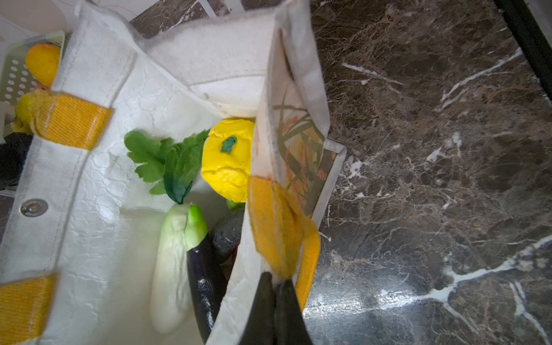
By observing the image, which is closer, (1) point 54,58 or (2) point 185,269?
(2) point 185,269

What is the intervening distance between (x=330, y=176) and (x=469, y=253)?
16.9 centimetres

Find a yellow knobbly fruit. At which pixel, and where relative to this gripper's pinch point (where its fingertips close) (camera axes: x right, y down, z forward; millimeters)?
(228, 158), offset (-33, -59, 45)

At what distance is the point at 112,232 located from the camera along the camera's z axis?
0.639 feet

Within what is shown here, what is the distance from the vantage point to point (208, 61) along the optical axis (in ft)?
0.364

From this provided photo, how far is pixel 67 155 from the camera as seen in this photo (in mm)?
151

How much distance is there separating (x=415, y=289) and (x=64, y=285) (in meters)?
0.362

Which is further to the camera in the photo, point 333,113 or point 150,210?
point 333,113

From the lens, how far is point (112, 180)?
0.181 m

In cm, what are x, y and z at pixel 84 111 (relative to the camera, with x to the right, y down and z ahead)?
(-14.2, -4.1, 14.3)

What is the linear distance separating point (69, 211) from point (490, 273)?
0.420 metres

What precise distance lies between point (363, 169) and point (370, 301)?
0.154m

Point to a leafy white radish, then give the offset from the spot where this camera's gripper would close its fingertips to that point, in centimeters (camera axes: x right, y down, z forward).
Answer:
[172, 262], offset (-10.9, 4.1, 11.1)

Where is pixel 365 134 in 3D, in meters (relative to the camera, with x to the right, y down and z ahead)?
(0.121, -0.045, 0.260)

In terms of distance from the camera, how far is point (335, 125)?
27.4 centimetres

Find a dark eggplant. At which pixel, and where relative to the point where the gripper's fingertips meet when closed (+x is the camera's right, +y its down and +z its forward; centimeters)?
[205,277], offset (-6.8, 4.9, 9.7)

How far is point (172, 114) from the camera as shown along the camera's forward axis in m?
0.182

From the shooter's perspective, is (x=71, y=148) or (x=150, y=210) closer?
(x=71, y=148)

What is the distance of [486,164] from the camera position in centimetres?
21.8

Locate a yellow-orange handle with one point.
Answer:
(274, 227)

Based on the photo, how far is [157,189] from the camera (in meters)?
0.214
